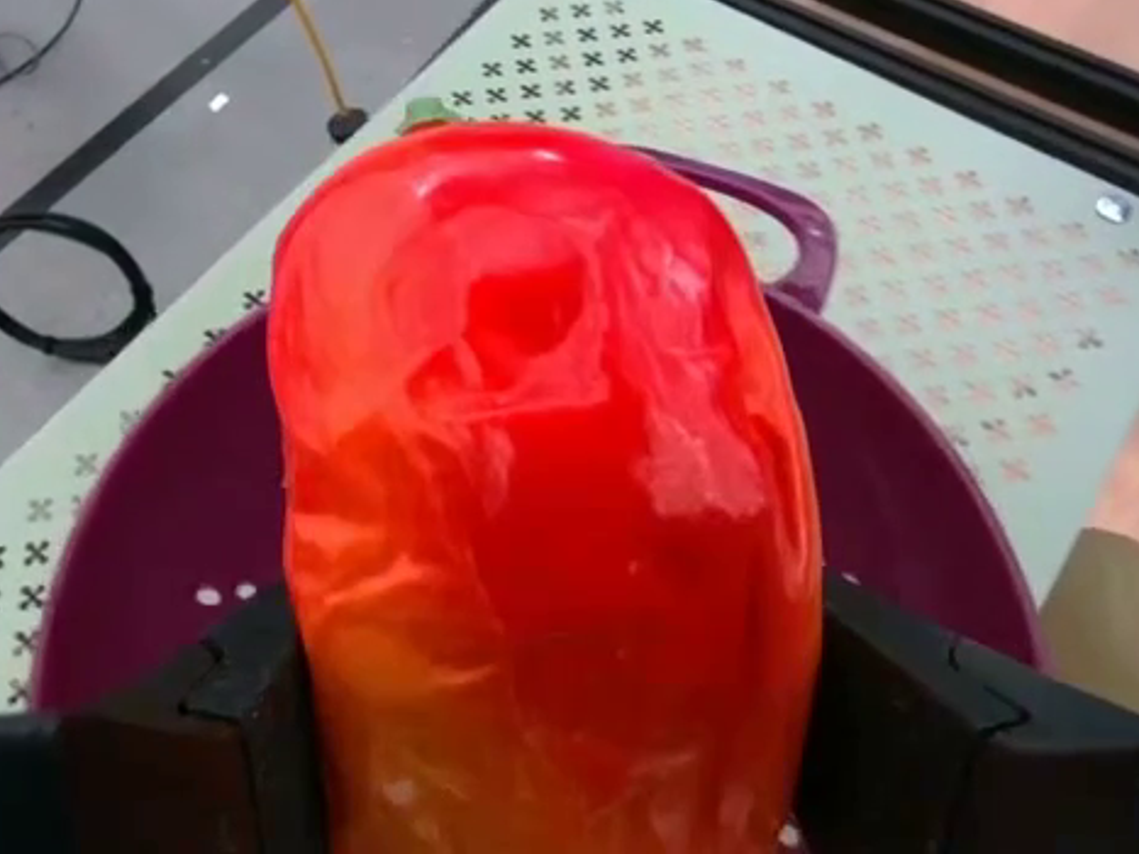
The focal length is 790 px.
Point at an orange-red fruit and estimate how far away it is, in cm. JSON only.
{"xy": [545, 472], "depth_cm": 6.5}
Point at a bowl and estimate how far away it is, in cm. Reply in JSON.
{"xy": [923, 503], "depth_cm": 13.3}
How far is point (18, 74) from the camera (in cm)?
169.9
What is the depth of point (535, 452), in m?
0.07
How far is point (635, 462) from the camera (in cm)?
6.6
